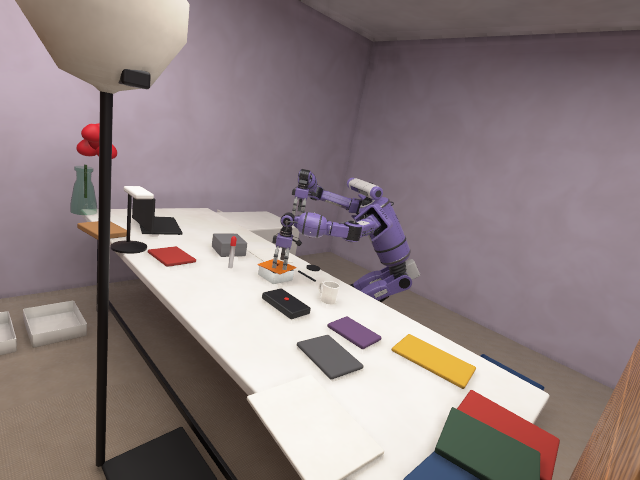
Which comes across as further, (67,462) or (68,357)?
(68,357)

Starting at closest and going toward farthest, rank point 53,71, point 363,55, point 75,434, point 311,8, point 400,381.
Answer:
point 400,381 < point 75,434 < point 53,71 < point 311,8 < point 363,55

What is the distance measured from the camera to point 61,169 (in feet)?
8.294

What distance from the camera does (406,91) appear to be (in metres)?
3.999

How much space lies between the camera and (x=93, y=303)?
2.686 meters

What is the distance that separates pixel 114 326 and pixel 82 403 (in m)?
0.727

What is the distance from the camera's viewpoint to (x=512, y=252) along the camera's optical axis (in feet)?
11.015

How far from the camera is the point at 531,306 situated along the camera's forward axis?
129.09 inches

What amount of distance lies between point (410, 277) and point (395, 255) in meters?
0.237

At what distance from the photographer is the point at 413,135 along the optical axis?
397.9cm

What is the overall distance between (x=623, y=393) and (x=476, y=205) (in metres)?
2.992

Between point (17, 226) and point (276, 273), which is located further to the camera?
point (17, 226)

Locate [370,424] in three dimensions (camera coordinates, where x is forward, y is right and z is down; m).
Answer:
(1.045, 0.149, 0.544)

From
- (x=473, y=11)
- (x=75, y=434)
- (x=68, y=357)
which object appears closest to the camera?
(x=75, y=434)

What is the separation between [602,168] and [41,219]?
4.302 m

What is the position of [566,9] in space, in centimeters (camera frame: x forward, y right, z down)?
(255.1, 177.4, -165.9)

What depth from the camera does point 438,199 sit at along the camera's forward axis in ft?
12.565

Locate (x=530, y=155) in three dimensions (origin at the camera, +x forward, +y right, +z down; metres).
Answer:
(3.195, 1.898, -0.762)

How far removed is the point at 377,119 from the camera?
4.294 m

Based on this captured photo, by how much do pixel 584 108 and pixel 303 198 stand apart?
251.1cm

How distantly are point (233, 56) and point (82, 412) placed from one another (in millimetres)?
2861

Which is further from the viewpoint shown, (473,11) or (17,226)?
(473,11)

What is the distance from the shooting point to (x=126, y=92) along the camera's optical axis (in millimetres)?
2652
